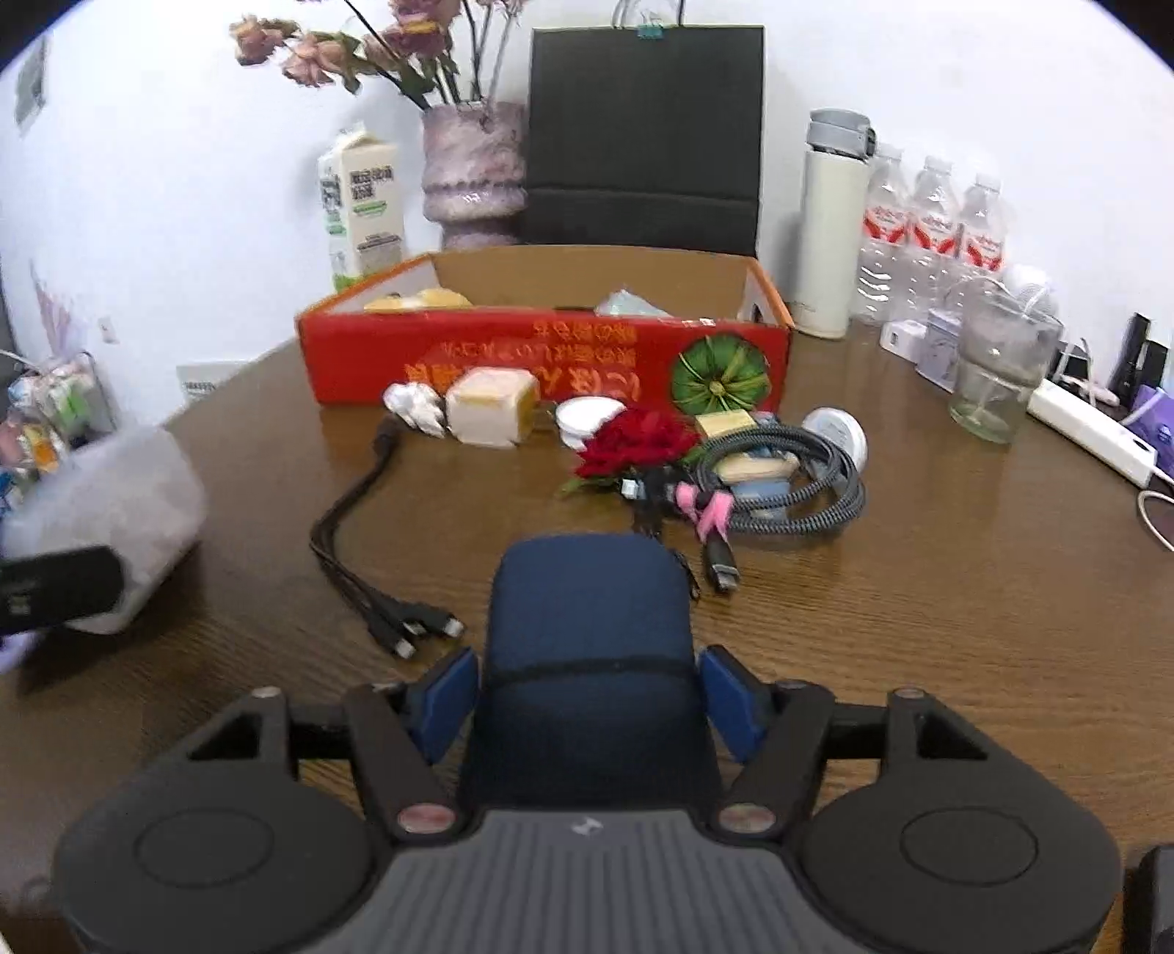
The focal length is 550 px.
- To move the white flask onto the spot of the red flower seen at (639, 439) by the shortest path, which way does it go in the image, left or right?
- left
- After rotating the image 180 degrees, is the white flask on the right or left of the red flower seen at (639, 439)?
- left
